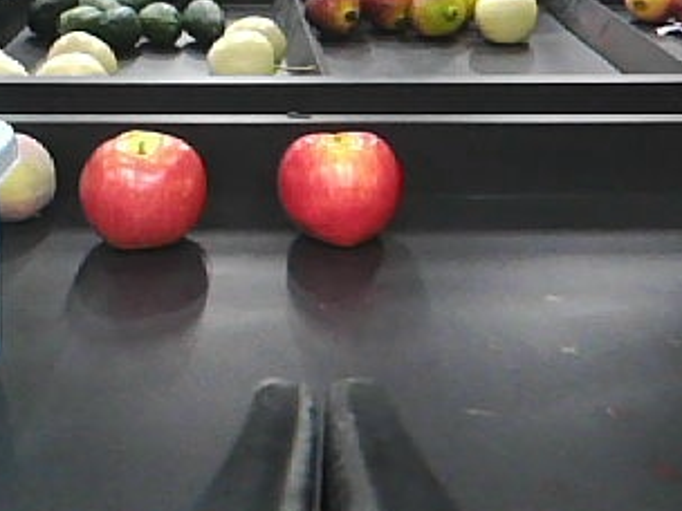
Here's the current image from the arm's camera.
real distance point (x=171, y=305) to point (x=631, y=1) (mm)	1047
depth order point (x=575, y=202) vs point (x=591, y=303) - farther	point (x=575, y=202)
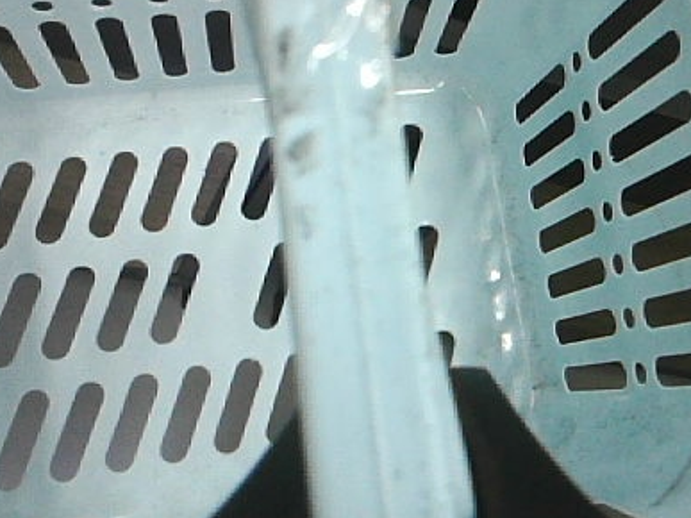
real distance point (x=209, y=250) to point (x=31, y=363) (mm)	71
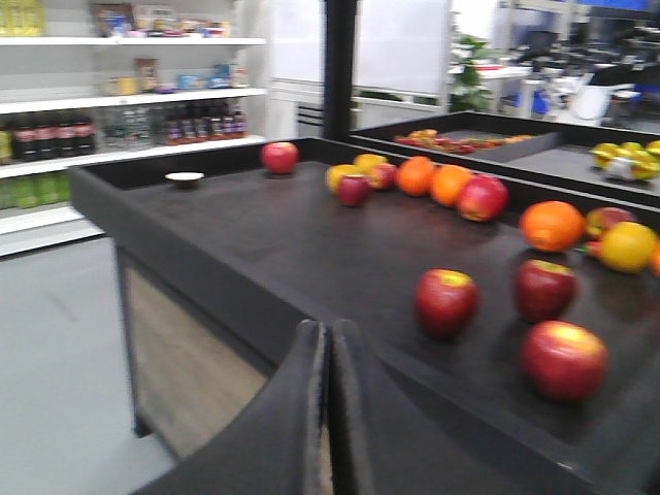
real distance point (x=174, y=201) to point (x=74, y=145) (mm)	1905
